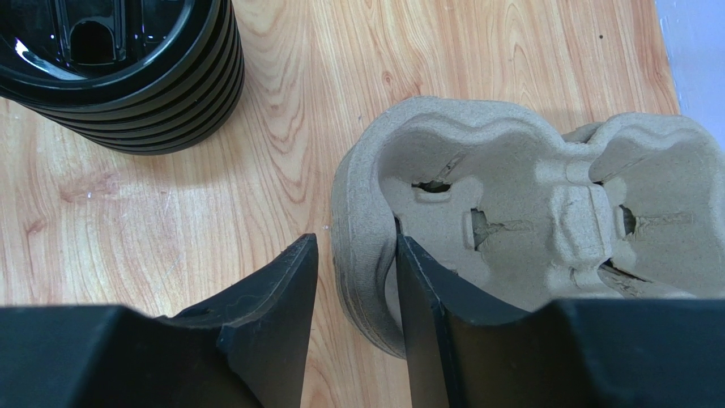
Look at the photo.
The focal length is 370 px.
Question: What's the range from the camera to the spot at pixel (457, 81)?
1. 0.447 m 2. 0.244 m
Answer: 2

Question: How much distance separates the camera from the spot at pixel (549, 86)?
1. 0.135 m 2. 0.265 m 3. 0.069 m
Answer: 2

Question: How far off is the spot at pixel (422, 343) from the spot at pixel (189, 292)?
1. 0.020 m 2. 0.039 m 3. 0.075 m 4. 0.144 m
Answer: 4

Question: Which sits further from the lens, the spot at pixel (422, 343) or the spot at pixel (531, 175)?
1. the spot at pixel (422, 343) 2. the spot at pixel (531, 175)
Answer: 2

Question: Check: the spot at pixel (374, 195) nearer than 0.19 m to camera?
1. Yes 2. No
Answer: 1

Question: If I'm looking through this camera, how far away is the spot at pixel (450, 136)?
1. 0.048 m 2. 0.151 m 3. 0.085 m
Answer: 2

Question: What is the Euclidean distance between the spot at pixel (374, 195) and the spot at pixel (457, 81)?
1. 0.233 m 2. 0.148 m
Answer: 2

